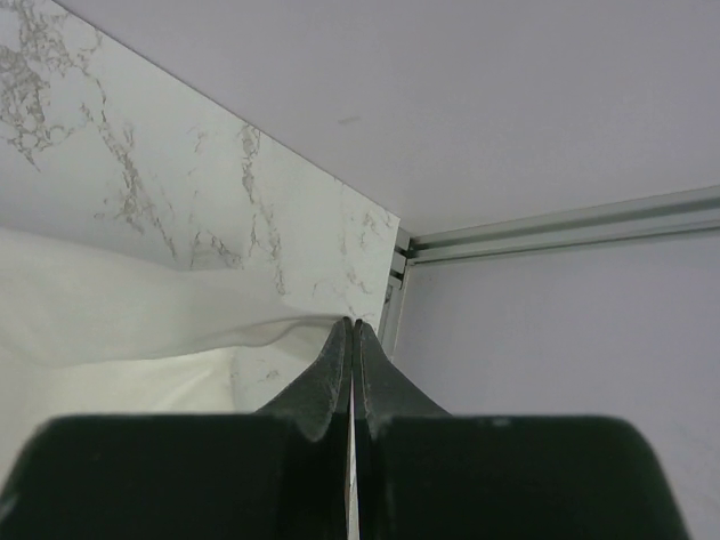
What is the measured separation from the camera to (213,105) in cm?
36.4

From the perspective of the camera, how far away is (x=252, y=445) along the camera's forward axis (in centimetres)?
3.3

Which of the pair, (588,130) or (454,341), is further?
(454,341)

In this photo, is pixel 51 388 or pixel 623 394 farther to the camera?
pixel 623 394

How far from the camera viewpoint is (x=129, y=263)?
29.9 centimetres

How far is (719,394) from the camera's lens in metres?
0.312

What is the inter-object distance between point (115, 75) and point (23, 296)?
0.164 meters

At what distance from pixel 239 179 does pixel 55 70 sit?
142mm

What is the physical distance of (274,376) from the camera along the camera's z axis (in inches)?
15.09

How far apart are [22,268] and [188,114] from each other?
0.533ft

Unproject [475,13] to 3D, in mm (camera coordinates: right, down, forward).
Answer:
(63, -140, 241)

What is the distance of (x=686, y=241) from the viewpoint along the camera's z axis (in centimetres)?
35.8

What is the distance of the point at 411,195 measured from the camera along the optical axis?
0.453 meters

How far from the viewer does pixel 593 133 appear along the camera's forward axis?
1.021 ft

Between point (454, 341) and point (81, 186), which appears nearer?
point (81, 186)

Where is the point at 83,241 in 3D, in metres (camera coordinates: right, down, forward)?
(-0.183, -0.019, 0.292)

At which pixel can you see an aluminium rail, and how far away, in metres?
(566, 228), 0.417 metres

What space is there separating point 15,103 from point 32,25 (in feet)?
0.177
